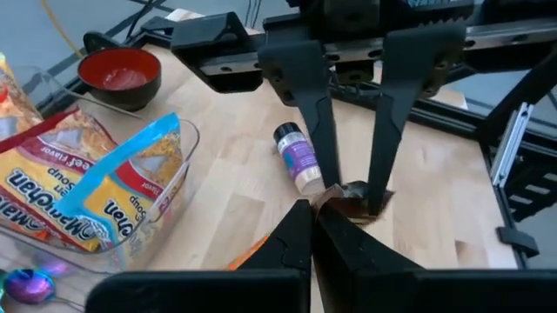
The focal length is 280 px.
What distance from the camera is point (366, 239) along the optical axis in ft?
0.23

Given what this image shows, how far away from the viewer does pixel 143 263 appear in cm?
30.6

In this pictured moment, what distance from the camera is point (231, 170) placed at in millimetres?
420

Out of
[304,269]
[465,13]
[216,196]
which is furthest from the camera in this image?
[216,196]

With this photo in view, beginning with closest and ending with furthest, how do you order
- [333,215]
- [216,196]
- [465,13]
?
1. [333,215]
2. [465,13]
3. [216,196]

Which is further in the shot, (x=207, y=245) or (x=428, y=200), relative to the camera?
(x=428, y=200)

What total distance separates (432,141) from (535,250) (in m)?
0.23

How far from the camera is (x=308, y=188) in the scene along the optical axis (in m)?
0.39

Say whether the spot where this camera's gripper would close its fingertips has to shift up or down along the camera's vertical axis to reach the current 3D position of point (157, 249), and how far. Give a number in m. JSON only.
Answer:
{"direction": "down", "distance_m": 0.087}

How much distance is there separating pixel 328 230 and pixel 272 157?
0.37 m

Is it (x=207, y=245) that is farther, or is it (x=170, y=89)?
(x=170, y=89)

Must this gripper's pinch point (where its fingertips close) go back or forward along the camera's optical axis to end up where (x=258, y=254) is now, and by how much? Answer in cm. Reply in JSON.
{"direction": "back", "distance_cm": 4.5}

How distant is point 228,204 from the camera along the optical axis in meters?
0.38

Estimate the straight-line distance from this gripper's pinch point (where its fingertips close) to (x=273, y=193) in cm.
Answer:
30.1

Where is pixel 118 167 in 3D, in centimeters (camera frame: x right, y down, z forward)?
(-14.1, 0.7, 24.4)

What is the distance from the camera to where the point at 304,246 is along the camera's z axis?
0.224ft

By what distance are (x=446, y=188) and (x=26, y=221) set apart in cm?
57.5

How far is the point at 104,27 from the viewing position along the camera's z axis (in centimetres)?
206.2

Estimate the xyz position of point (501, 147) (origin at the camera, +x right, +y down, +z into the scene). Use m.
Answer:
(0.403, -0.022, 0.510)

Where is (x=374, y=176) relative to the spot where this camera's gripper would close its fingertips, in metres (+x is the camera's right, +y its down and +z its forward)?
(0.030, -0.012, 0.012)

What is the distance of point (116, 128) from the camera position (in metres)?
0.43

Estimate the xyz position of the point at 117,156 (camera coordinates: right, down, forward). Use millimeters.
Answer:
(-140, -3, 240)

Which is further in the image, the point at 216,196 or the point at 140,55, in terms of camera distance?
the point at 140,55

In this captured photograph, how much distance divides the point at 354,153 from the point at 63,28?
95.04 inches

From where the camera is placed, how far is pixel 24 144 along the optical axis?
0.886 feet

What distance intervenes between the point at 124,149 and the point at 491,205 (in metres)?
0.54

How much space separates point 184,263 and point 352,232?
11.80 inches
